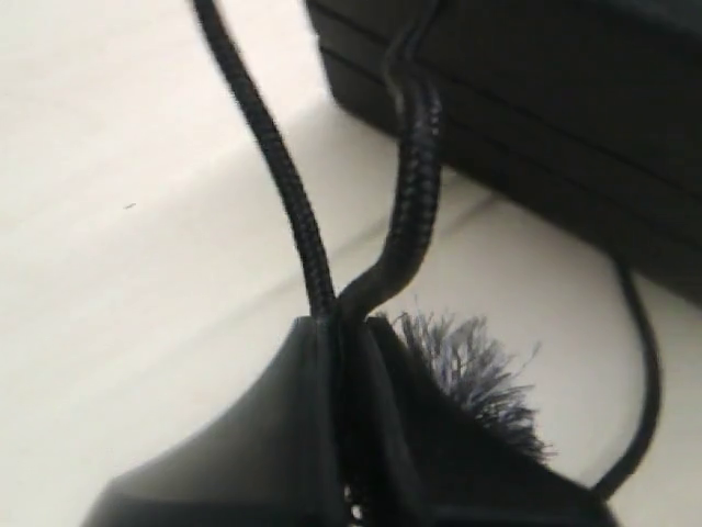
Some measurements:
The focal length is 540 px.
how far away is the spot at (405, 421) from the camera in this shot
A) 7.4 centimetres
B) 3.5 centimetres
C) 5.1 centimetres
A)
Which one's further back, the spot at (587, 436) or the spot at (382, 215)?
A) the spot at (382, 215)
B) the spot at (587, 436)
A)
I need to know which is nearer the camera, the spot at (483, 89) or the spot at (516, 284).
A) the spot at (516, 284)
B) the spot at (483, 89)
B)
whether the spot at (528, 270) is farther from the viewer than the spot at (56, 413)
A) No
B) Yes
B)
